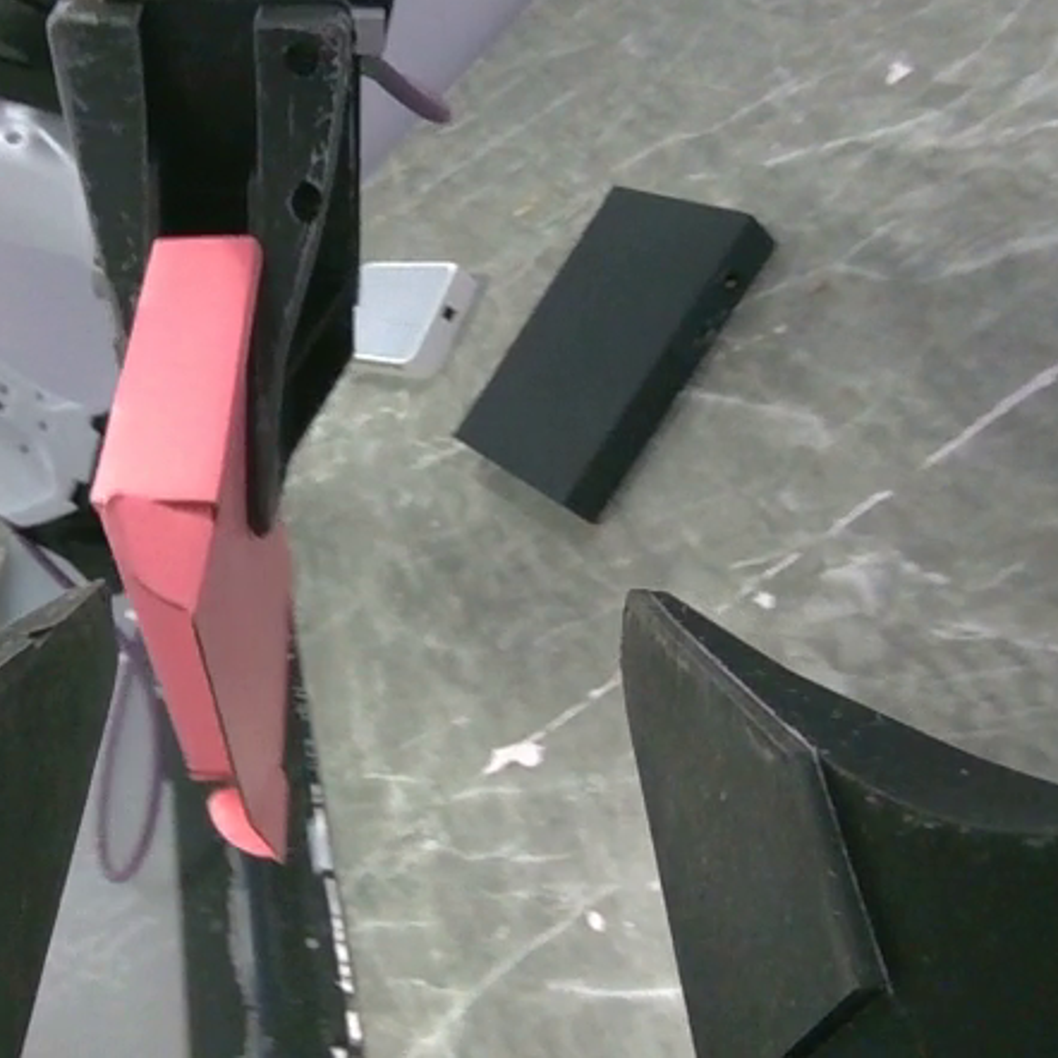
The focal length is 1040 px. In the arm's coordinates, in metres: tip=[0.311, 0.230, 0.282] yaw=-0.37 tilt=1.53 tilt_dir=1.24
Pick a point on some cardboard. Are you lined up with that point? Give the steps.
Cardboard: at (204, 573)
Spot straight below the gripper: (1021, 935)
Gap right in the picture ≈ -0.055 m
Gap up in the picture ≈ 0.032 m
Picture right, in the arm's axes = (cos(yaw), sin(yaw)) = (cos(-0.37), sin(-0.37)) = (0.932, -0.362)
Picture up, in the arm's axes = (-sin(yaw), cos(yaw)) = (0.362, 0.932)
Move = gap right × picture right + gap up × picture up = -0.055 × (0.932, -0.362) + 0.032 × (0.362, 0.932) = (-0.040, 0.050) m
Goal = tip + move = (0.311, 0.230) + (-0.040, 0.050) = (0.271, 0.280) m
Length of the move = √((-0.040)² + 0.050²) = 0.064 m
Lined up (within 0.02 m)? 0.064 ≥ 0.02, so no
